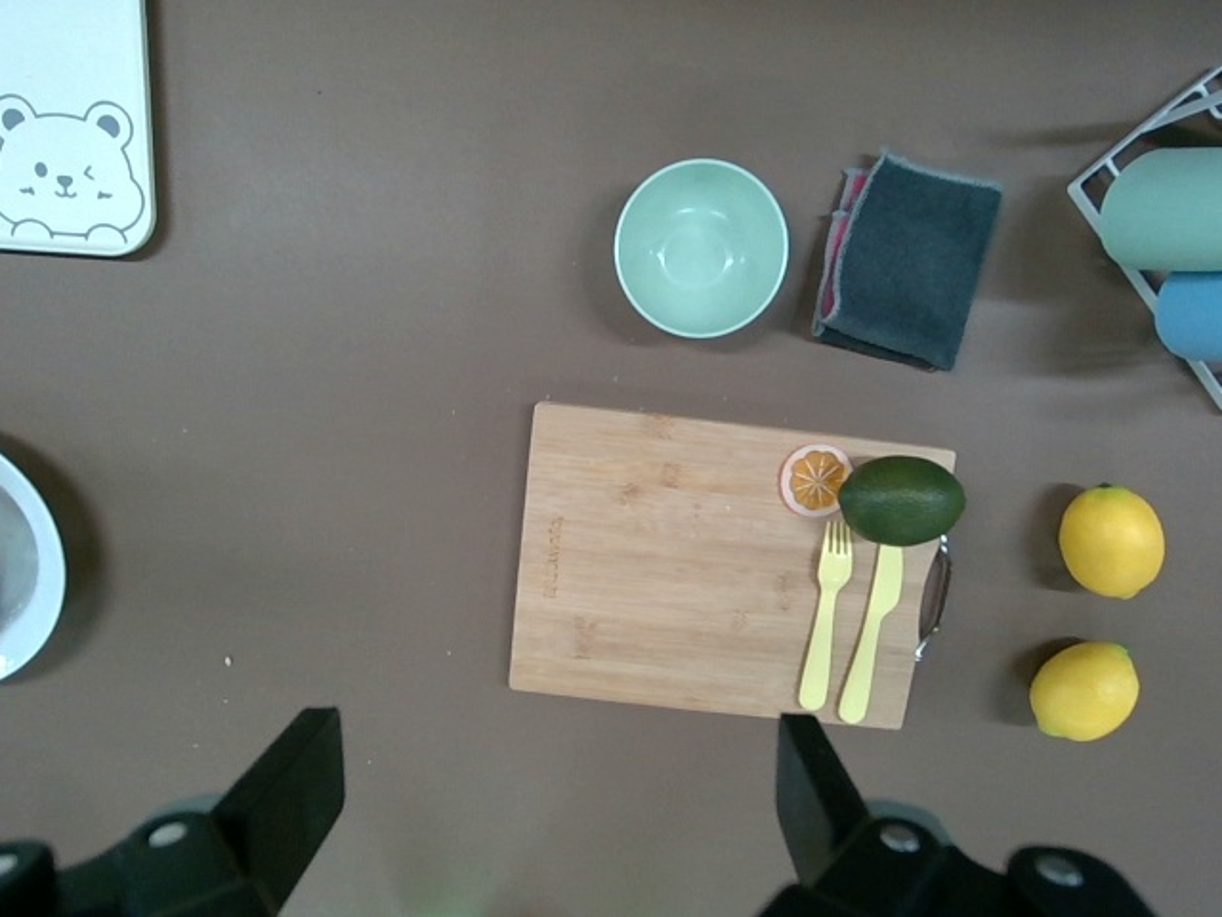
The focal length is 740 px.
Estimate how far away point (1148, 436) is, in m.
0.58
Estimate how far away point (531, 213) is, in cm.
55.9
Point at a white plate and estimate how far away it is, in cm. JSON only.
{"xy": [31, 549], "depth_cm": 59.4}
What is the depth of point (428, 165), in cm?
55.4
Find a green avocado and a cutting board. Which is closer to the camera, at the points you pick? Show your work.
Green avocado: at (902, 501), depth ≈ 51.7 cm
Cutting board: at (669, 593), depth ≈ 59.3 cm
Depths: 51.7 < 59.3
Closer to the camera: green avocado
